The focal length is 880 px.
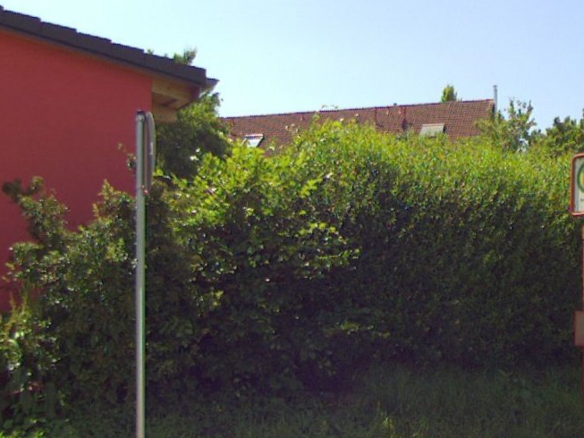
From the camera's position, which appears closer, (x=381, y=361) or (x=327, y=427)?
(x=327, y=427)

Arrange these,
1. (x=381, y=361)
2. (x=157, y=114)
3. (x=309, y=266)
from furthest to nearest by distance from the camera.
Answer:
(x=157, y=114) → (x=381, y=361) → (x=309, y=266)

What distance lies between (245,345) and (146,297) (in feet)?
3.86

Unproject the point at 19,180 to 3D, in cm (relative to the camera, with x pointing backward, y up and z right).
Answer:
(-926, 37, -279)

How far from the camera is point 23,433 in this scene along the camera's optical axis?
691cm

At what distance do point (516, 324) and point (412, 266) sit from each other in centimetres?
151

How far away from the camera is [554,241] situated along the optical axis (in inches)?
388

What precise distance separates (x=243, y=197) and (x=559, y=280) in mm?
3867

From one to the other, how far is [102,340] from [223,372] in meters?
1.50

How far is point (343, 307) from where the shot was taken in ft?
28.2

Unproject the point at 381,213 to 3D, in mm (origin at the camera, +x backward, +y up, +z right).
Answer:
(-8882, 45, 904)

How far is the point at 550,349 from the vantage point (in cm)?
1009

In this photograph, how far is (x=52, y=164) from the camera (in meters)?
9.41

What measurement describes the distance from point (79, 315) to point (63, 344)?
1.07ft

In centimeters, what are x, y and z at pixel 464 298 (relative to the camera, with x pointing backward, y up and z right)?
(-905, -80, 179)

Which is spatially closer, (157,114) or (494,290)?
(494,290)

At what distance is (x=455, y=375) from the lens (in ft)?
28.9

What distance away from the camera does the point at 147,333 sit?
8.06m

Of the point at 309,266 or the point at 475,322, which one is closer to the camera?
the point at 309,266

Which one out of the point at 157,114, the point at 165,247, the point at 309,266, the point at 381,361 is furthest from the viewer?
the point at 157,114

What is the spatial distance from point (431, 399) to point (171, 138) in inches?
1273

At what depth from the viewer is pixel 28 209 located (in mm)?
7899

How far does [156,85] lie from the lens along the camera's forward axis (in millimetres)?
10076
